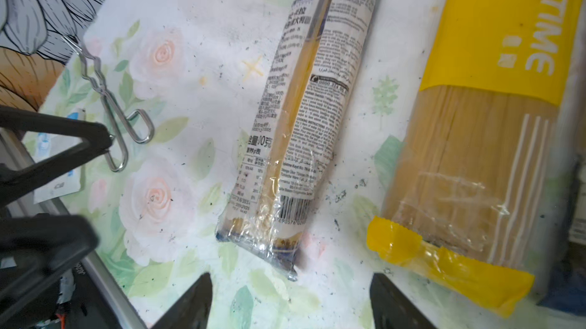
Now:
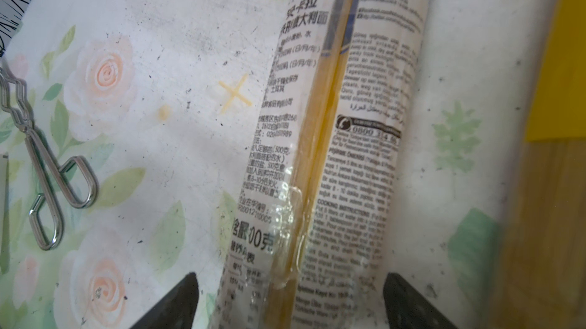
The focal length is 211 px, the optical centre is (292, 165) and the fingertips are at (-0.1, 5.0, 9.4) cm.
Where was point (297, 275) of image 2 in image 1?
[283, 157]
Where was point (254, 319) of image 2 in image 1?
[258, 183]
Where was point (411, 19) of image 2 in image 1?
[357, 23]
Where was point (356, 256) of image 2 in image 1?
[316, 149]
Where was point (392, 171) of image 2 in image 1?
[340, 106]
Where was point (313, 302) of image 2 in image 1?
[291, 171]
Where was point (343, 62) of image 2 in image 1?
[317, 45]
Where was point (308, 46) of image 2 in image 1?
[298, 36]
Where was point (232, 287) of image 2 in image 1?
[246, 170]
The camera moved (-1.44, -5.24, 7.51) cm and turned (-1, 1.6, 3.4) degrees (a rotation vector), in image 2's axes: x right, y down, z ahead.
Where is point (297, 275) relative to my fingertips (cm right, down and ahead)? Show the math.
Match in image 1: (283, 157)
Lens distortion: small
Corrected for the turn = (283, 157) rotated by (1, -1.6, -3.4) degrees = (277, 154)
Shift in y = 154 − 275 = -121 px
Pixels from centre = 154 − 165 = -11 px
Depth = (focal length × move down − pixels from centre × move ahead) / shift = (211 × (-5.24) − (-11) × 7.51) / (-121) = (-1105.64 − (-82.61)) / (-121) = -1023.03 / (-121) = 8.5 cm
Right of the camera ≈ 0.2 cm
Down from the camera ≈ 4.1 cm
From the fingertips = (right, down, depth) − fingertips = (0.2, 4.1, 8.5) − (-0.1, 5.0, 9.4) = (0.3, -0.9, -0.9) cm
If I closed now, would that point be between the fingertips? maybe
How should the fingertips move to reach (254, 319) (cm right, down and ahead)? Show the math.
Match in image 1: (258, 183)
Lens distortion: small
Corrected for the turn = (258, 183) rotated by (1, -1.6, -3.4) degrees = (253, 182)
Shift in y = 182 − 319 = -137 px
Pixels from centre = 182 − 165 = 17 px
Depth = (focal length × move down − pixels from centre × move ahead) / shift = (211 × (-5.24) − 17 × 7.51) / (-137) = (-1105.64 − 127.67) / (-137) = -1233.31 / (-137) = 9.0 cm
Right of the camera ≈ -1.6 cm
Down from the camera ≈ 6.2 cm
From the fingertips = (right, down, depth) − fingertips = (-1.6, 6.2, 9.0) − (-0.1, 5.0, 9.4) = (-1.5, 1.2, -0.4) cm
If I closed now, would that point be between the fingertips? yes
